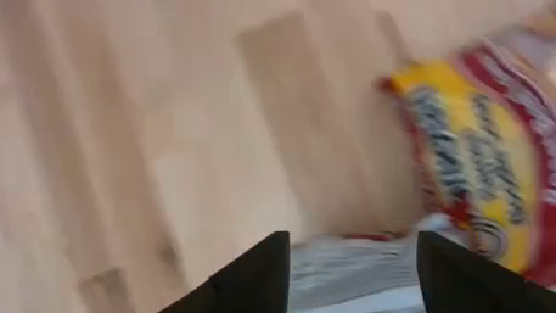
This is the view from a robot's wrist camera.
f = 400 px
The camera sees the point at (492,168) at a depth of 181 mm.
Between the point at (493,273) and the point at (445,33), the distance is 195 mm.
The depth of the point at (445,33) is 231 mm.
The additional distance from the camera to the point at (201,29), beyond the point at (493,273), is 205 mm.
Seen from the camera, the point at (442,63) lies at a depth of 208 mm.
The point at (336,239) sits 233 mm from the camera.
